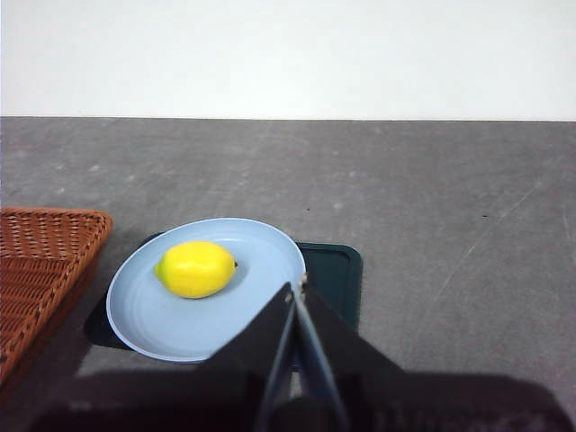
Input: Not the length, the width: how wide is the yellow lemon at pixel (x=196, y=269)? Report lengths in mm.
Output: 55
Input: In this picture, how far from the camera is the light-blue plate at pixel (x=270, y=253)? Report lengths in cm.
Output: 46.3
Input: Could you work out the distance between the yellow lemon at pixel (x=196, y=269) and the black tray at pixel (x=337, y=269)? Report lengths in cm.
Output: 15.6
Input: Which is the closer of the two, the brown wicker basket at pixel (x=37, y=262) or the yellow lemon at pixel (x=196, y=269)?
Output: yellow lemon
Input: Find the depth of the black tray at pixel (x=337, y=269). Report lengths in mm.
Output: 453
